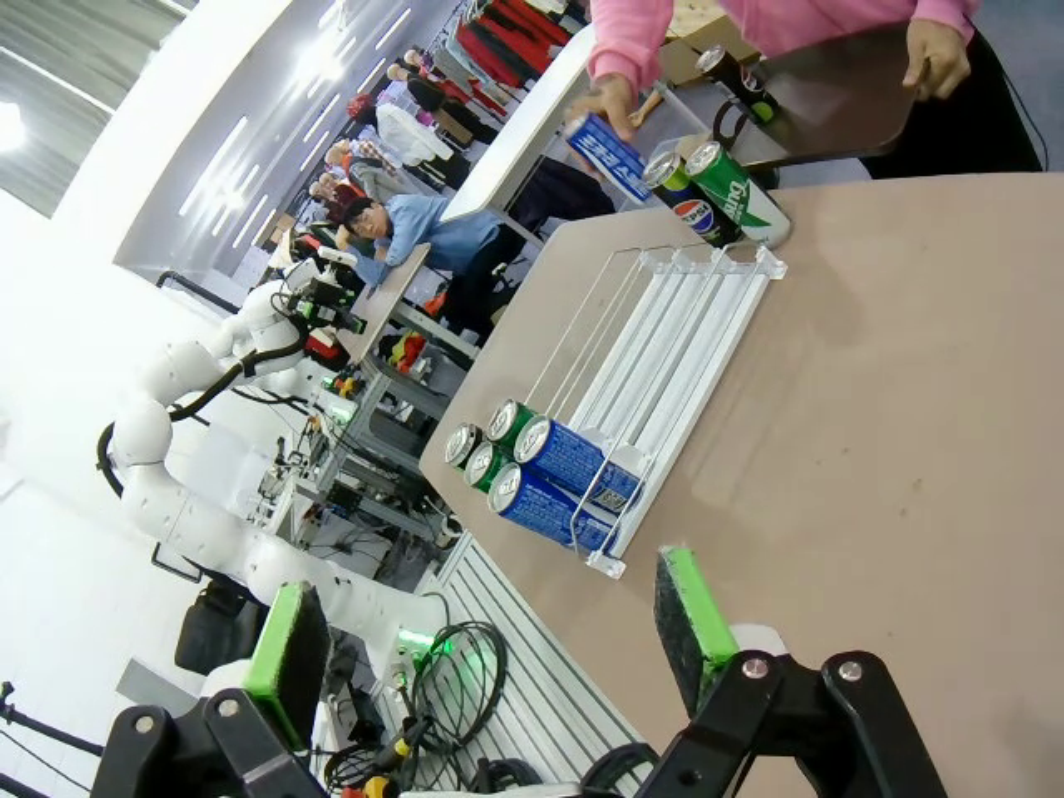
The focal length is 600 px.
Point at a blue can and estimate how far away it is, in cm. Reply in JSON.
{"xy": [549, 448], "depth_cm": 55.8}
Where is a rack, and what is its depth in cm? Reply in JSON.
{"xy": [640, 381], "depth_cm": 72.0}
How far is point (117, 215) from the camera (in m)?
3.463
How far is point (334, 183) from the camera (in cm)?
488.0
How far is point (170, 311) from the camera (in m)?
3.736
